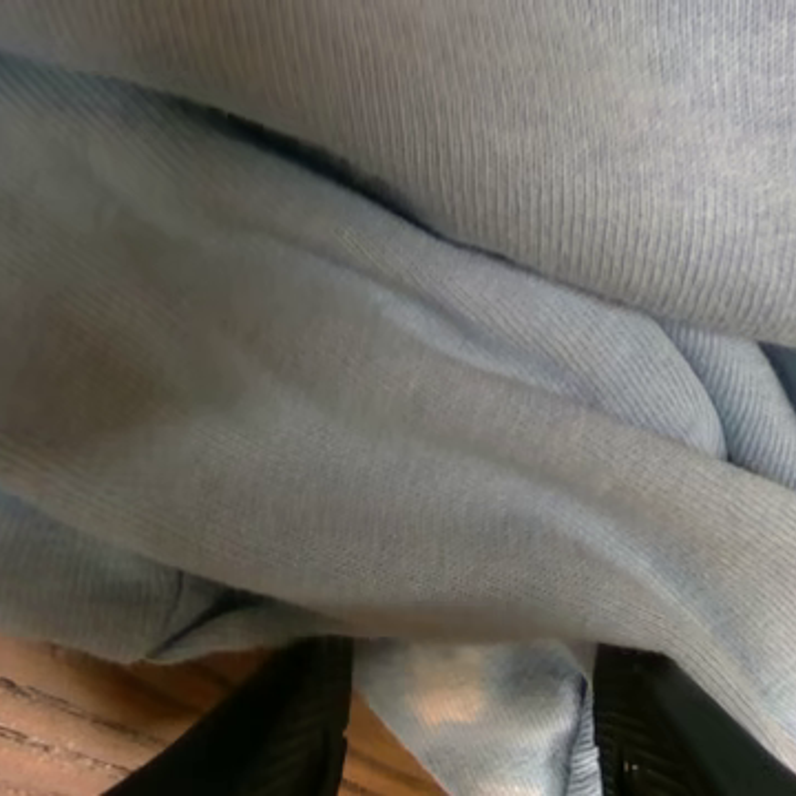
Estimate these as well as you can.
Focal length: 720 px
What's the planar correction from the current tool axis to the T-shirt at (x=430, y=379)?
0.5 cm to the left, then 3.5 cm up.
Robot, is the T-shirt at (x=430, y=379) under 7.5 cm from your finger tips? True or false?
True.
